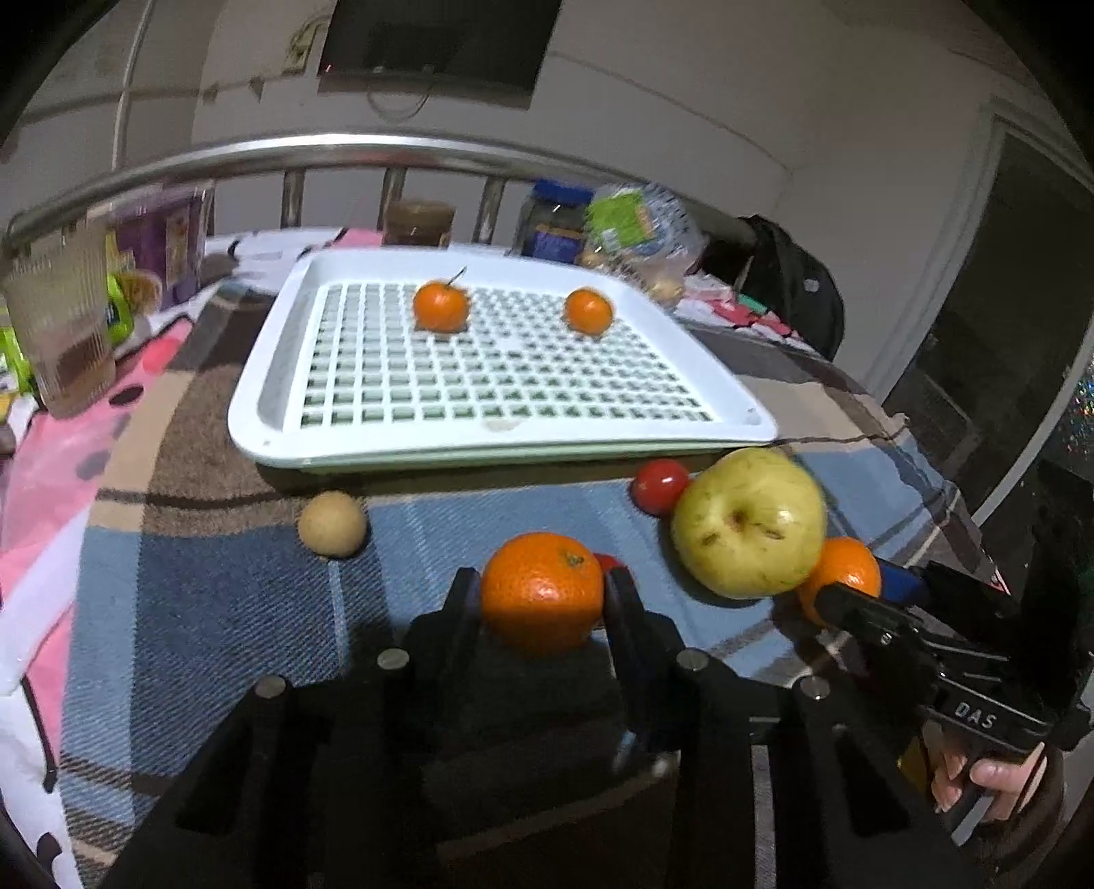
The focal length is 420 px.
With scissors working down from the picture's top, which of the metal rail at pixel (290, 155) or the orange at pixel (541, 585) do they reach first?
the metal rail
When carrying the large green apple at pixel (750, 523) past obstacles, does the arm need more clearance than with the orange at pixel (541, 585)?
yes
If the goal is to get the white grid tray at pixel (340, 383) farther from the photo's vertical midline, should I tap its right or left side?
right
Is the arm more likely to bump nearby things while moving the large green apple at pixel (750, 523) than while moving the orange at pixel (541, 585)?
yes
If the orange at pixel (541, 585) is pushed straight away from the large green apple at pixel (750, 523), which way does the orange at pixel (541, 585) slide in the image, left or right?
left
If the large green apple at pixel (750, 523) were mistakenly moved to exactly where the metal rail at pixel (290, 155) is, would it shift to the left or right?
left
